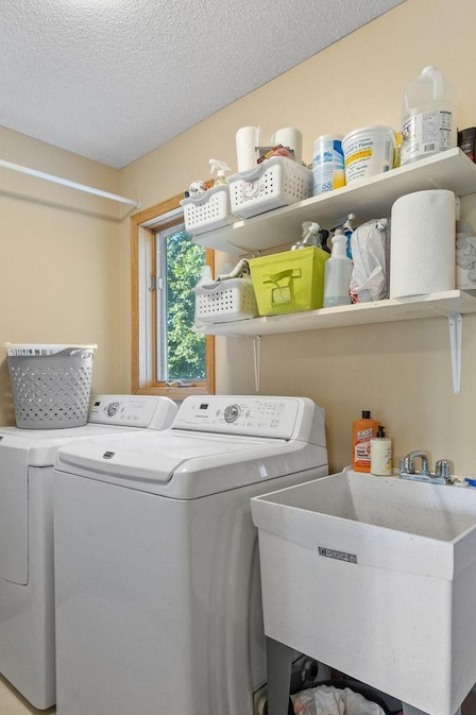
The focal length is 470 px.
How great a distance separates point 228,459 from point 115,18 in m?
1.59

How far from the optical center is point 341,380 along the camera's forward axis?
1.83 m

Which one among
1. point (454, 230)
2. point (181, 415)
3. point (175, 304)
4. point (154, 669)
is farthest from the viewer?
point (175, 304)

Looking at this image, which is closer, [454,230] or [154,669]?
[154,669]

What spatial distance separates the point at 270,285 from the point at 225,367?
646mm

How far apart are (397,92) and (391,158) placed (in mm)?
378

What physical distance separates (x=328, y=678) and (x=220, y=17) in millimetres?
2338

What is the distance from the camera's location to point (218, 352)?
227cm

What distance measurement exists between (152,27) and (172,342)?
1465mm

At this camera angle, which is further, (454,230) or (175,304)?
(175,304)

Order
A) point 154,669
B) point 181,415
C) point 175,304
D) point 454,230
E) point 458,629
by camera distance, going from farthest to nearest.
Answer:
1. point 175,304
2. point 181,415
3. point 454,230
4. point 154,669
5. point 458,629

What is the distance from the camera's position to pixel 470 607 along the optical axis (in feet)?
3.47

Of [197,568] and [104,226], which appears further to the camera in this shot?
[104,226]

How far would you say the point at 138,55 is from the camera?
6.26 ft

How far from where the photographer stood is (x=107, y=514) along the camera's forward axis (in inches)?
50.8

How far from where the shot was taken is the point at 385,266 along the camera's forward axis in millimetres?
1473

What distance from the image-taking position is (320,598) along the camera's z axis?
1.14 m

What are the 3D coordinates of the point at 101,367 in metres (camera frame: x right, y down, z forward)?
(-0.81, 0.06, 2.72)

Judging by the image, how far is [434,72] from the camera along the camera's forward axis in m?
1.43

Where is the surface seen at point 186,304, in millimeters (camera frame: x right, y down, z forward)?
(-294, -289, 2631)

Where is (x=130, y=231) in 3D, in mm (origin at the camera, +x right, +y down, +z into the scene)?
(-643, -738, 2782)

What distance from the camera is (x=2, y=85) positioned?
6.69ft

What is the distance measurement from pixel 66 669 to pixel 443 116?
1997 millimetres
